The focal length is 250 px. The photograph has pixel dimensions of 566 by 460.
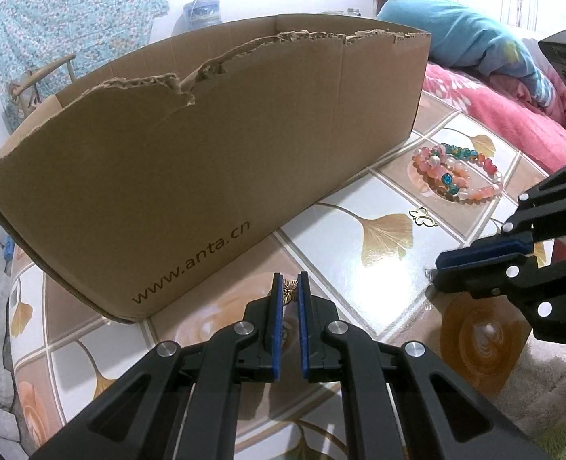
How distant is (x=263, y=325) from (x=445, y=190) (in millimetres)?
168

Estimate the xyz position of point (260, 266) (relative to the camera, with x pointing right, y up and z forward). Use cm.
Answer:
(-1.3, -2.0, 13.6)

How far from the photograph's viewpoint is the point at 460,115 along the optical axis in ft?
0.742

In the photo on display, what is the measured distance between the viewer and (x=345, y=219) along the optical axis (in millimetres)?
152

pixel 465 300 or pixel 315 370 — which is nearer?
pixel 315 370

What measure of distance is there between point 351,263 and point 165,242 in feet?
0.315

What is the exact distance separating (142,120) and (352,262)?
0.394 feet

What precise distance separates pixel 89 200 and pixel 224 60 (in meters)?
0.062

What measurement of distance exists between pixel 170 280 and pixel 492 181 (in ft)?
0.865

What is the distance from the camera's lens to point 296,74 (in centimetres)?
8.2

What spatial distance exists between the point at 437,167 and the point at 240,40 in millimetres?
257

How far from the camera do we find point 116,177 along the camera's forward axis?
2.54 inches

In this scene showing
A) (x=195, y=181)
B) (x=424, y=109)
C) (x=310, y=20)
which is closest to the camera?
(x=195, y=181)

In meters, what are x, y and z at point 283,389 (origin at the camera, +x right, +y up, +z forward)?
(0.000, -0.072, 0.094)

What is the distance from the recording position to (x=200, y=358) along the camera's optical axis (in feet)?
0.234

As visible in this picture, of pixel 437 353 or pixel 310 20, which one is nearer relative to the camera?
pixel 437 353

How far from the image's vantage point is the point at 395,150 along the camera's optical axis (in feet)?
0.639

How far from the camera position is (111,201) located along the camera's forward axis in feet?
0.222

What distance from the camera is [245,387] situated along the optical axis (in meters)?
0.096

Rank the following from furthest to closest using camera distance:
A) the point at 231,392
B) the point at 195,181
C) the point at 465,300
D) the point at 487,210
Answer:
the point at 487,210
the point at 465,300
the point at 195,181
the point at 231,392

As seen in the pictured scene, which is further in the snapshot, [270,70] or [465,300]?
[465,300]

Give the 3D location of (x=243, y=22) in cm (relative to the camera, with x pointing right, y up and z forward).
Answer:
(-5.0, 24.7, 21.6)

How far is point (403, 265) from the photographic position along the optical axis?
0.129 meters
